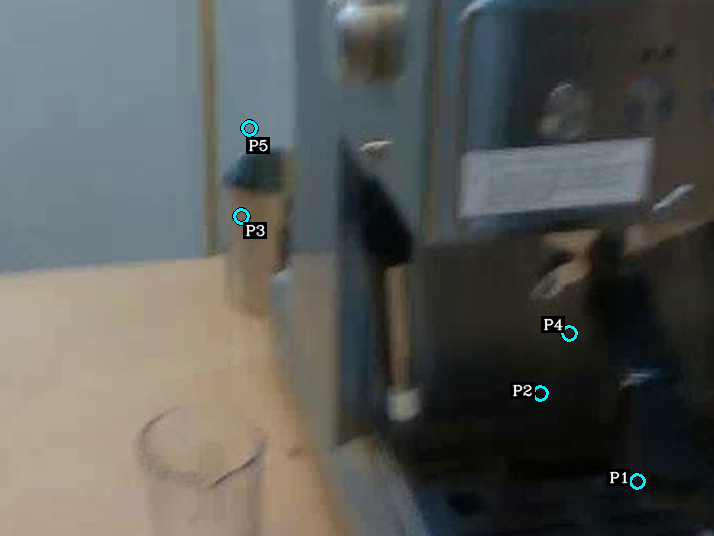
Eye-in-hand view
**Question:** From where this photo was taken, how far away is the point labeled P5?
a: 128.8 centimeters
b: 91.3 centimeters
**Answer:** a

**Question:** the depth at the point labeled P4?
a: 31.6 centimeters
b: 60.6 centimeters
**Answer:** b

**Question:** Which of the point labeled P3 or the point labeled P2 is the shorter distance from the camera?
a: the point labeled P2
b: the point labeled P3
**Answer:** a

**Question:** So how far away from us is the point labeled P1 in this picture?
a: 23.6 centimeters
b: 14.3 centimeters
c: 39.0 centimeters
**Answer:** c

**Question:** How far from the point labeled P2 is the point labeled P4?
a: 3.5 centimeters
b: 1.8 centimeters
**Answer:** a

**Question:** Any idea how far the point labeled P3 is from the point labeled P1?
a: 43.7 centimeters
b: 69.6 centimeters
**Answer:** a

